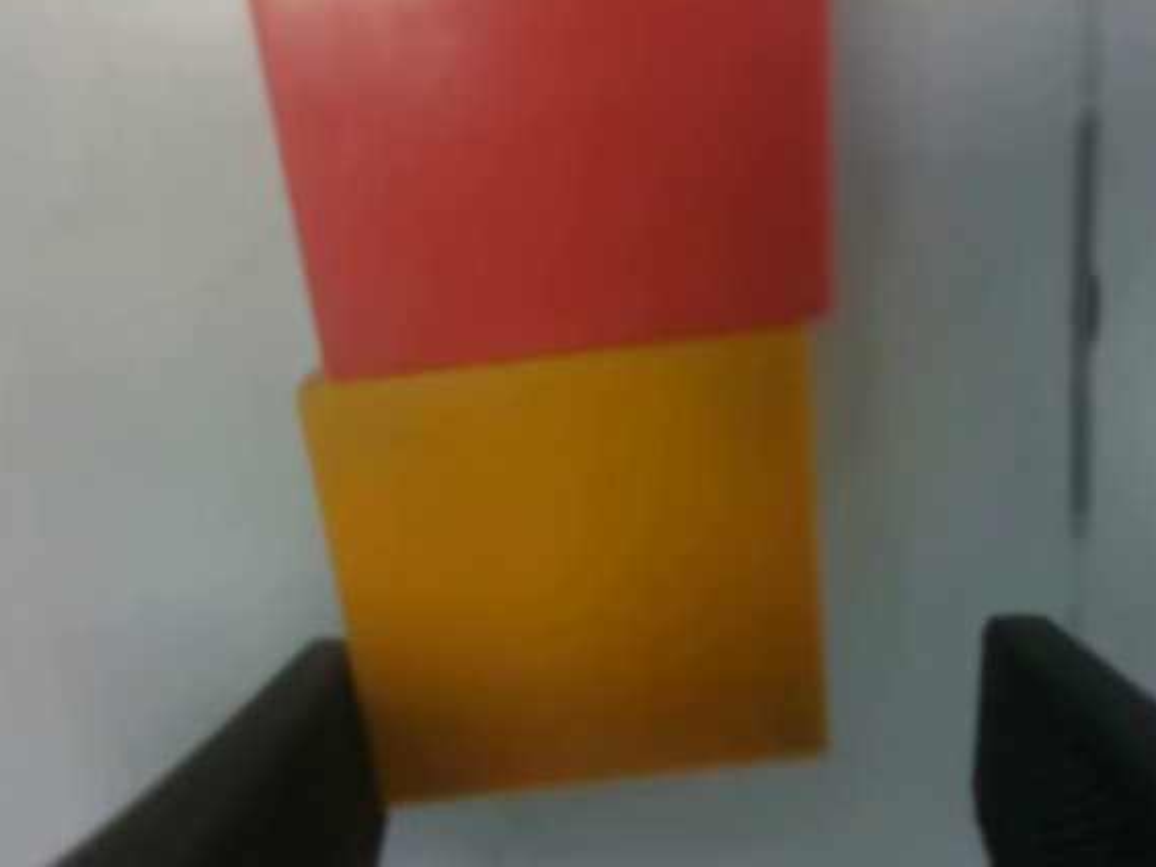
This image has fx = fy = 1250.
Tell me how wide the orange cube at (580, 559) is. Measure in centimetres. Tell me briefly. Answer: For the orange cube at (580, 559), the width is 3.8 cm.
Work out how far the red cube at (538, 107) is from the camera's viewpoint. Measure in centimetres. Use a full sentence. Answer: The camera's distance to the red cube at (538, 107) comes out to 8.9 cm.
